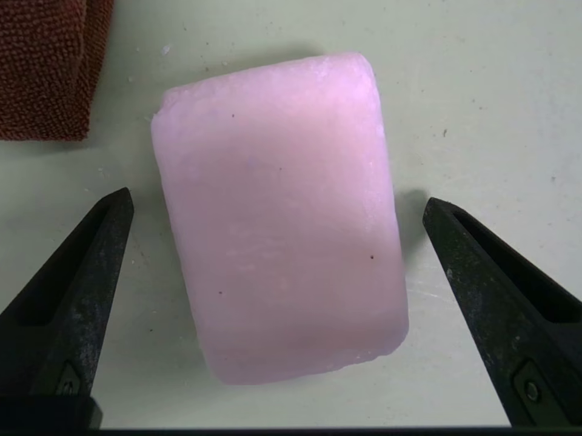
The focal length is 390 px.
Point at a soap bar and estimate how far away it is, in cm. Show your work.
Location: (268, 140)
Opposite edges: (255, 68), (315, 373)
Apparent size = √((315 − 255)² + (373 − 68)²) = 311 px
True size ≈ 8.4 cm
Distance = focal length × true size ÷ apparent size = 390 × 8.4 ÷ 311 = 10.5 cm
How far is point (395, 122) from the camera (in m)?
0.125
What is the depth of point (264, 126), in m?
0.097
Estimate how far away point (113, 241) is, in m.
0.104
